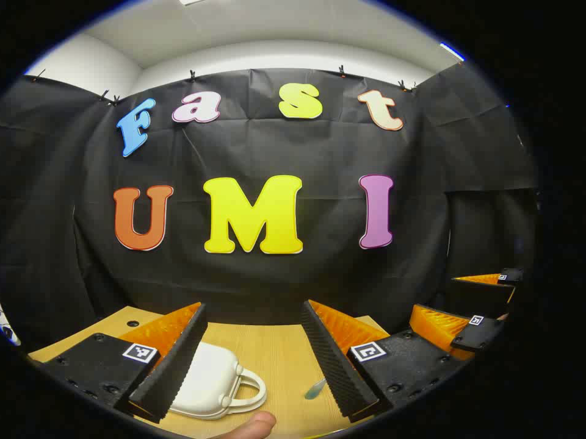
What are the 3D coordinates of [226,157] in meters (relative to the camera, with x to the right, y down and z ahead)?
(-0.220, -0.244, 0.605)

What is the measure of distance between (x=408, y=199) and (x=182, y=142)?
3.025 feet

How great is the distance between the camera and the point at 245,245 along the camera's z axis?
1.946 ft

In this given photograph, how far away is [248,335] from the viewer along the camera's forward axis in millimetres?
538

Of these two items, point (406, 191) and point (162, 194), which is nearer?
point (162, 194)

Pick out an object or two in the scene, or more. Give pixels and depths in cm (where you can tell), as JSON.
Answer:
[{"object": "tabletop", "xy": [272, 354], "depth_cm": 44.3}, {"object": "small white suitcase", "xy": [211, 381]}]

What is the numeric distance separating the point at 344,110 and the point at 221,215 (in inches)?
26.52

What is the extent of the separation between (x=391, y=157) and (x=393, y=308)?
70.6 cm

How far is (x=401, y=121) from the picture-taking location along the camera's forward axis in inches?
26.75

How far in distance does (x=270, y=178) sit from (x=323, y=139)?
0.261 m

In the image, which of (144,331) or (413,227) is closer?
(144,331)

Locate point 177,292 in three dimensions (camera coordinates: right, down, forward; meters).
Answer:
(-0.404, 0.304, 0.563)

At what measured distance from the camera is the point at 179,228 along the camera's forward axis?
57.6cm

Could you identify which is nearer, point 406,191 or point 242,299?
point 242,299

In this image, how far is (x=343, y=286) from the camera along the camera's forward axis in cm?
64.2

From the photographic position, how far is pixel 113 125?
20.80 inches

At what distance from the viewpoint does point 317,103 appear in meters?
0.642

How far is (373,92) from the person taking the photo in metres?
0.663
